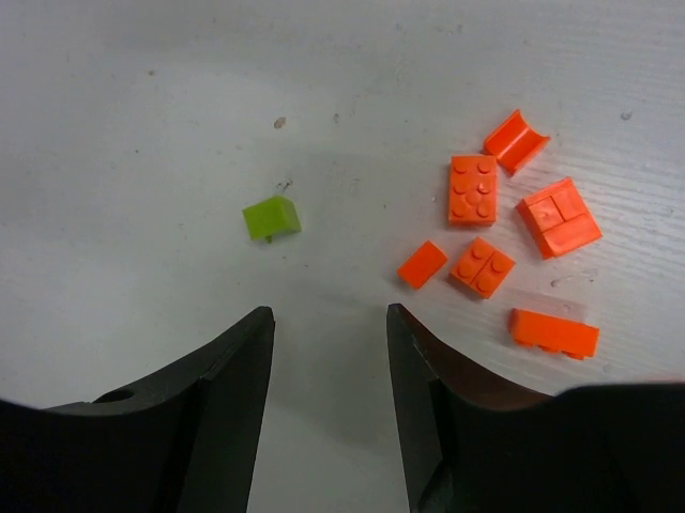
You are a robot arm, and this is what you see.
Q1. Someone faces the lens and wants the lime green brick at (270, 218). Starting from the small smooth orange brick at (426, 261), which way should they reach, their left or right?
A. right
B. left
A1. A.

Q2. Which way does the lime green brick at (270, 218) slide in the picture if it's pulled away from the small smooth orange brick at (426, 261), left or right?
A. right
B. left
A2. B.

